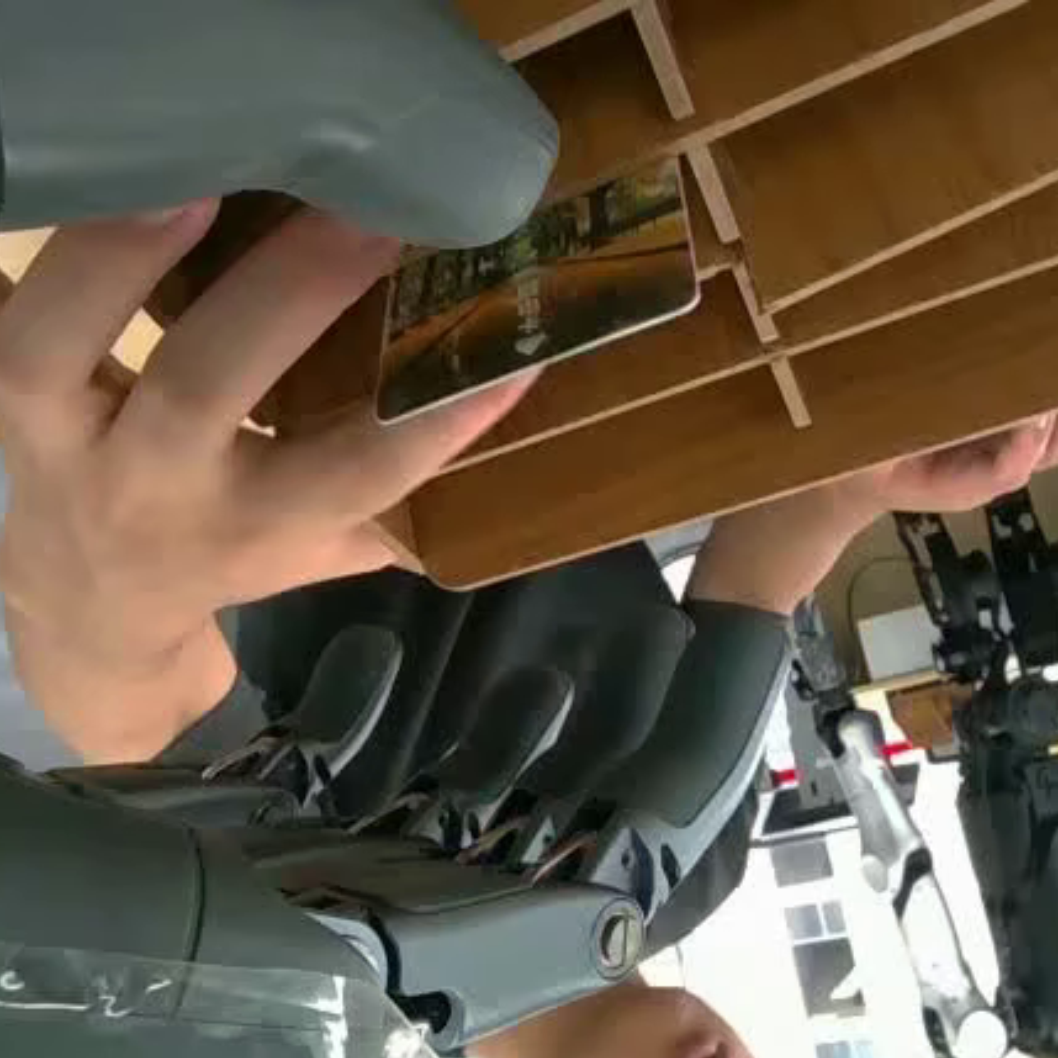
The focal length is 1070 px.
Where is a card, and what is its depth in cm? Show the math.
Pixel: (538, 289)
Endpoints: (380, 347), (690, 231)
Span in the image = √((690 - 380)² + (347 - 231)²) = 331 px
Actual span ≈ 5.3 cm
Depth = focal length · actual span / span in the image = 1070 · 5.3 / 331 = 17.1 cm
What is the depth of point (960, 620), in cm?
199.1
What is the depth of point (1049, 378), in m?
0.212
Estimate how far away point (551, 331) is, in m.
0.162
